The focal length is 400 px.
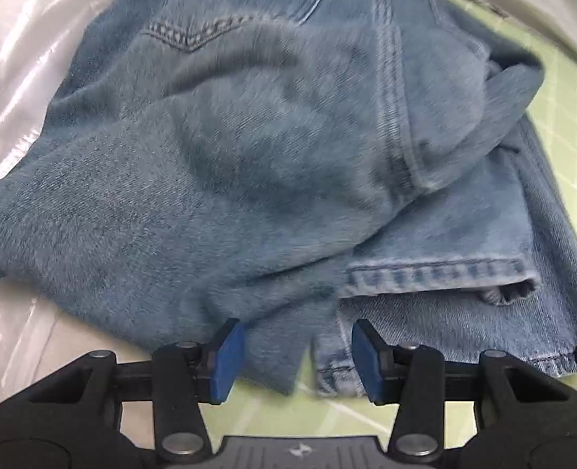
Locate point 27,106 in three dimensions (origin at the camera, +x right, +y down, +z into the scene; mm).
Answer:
(-179, -86, 215)

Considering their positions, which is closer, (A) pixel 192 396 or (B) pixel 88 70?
(A) pixel 192 396

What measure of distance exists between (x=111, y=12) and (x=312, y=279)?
0.224 m

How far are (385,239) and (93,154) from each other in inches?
5.99

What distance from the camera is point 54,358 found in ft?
0.557

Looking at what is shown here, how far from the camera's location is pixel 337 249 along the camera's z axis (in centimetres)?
17.4

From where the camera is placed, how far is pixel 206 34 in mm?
200

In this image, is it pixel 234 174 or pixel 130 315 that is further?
pixel 234 174

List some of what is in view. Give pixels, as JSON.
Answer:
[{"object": "clear plastic sheet", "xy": [14, 62]}]

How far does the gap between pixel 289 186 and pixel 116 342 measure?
116mm

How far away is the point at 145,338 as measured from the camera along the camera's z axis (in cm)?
16.9

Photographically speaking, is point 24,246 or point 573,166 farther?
point 573,166

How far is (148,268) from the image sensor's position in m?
0.180

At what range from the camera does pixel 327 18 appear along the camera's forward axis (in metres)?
0.198

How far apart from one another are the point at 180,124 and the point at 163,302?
0.310 feet

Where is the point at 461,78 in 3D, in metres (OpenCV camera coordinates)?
(0.093, -0.084, 0.185)

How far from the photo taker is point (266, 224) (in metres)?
0.181

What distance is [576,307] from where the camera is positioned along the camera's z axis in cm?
19.6
